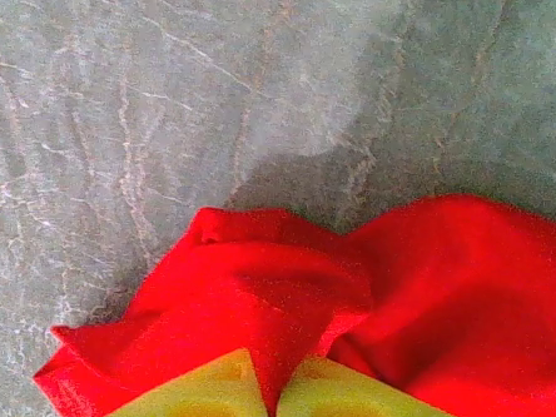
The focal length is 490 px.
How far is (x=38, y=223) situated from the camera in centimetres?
16.3

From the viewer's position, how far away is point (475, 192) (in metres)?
0.111

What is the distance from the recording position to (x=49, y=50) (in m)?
0.135

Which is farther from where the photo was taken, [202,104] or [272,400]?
[202,104]

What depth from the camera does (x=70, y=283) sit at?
0.169m

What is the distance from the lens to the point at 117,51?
0.419 feet

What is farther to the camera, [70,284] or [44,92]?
[70,284]

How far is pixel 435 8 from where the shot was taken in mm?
99

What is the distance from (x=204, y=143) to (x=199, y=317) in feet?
0.147

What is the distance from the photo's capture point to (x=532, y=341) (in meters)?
0.097

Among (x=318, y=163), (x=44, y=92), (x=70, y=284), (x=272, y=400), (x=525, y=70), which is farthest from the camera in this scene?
(x=70, y=284)

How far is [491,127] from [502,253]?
0.088 ft

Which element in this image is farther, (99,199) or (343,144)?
(99,199)

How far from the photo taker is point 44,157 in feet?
0.494

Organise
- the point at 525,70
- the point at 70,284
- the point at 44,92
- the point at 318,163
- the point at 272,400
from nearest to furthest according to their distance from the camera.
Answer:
the point at 272,400, the point at 525,70, the point at 318,163, the point at 44,92, the point at 70,284

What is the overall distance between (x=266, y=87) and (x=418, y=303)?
6.1 cm

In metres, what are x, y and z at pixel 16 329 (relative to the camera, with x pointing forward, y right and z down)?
(0.190, -0.101, 0.047)

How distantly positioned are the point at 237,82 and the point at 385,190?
0.147 feet

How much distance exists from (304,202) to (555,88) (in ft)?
0.201

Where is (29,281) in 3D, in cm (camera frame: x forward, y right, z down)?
(17.6, -8.9, 2.6)

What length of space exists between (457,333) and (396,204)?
0.105ft

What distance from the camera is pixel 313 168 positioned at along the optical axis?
4.79 inches

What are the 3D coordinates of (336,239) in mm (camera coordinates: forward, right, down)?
(120, 14, 8)
